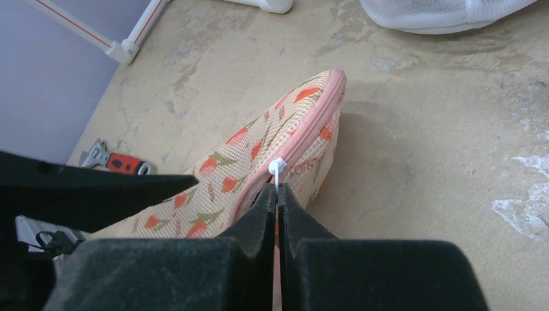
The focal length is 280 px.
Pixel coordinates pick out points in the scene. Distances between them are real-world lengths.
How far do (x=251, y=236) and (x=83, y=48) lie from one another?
74.4cm

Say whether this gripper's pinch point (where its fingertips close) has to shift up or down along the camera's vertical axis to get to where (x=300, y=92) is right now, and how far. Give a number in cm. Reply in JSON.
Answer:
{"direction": "up", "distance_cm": 6.3}

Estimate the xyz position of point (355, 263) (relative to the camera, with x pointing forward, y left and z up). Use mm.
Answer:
(33, -9, -12)

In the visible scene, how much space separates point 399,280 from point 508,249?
212 mm

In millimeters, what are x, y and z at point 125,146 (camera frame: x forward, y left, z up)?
(502, 276, 25)

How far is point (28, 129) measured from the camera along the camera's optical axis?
1.920 ft

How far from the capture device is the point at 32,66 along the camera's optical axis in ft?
1.859

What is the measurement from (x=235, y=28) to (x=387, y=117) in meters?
0.300

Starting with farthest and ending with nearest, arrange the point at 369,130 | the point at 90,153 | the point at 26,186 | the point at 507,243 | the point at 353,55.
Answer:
the point at 90,153, the point at 353,55, the point at 369,130, the point at 507,243, the point at 26,186

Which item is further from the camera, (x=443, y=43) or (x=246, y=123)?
(x=246, y=123)

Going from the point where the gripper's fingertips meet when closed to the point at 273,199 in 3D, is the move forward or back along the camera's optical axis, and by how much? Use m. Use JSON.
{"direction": "back", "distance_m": 0.034}

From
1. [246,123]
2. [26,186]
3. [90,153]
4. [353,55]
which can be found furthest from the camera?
[90,153]

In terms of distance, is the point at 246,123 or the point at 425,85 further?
the point at 246,123

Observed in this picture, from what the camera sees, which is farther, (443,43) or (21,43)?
(21,43)

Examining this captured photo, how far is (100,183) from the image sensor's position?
146 mm

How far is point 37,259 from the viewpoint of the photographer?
153 millimetres

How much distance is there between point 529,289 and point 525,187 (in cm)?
6.6

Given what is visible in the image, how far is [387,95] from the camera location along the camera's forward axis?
0.268 metres

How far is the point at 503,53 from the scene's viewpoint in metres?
0.226

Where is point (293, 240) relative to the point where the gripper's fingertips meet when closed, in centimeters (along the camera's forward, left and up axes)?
(-7.4, -0.5, -0.6)

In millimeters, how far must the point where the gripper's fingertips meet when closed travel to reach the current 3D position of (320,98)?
65

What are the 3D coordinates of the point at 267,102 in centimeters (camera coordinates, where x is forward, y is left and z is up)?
(34.9, 1.6, 7.1)

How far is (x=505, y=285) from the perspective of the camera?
0.591 feet

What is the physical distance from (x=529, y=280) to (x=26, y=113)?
81.1cm

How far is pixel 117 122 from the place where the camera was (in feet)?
1.806

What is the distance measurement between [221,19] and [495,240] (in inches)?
18.71

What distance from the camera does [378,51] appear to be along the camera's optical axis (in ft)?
0.950
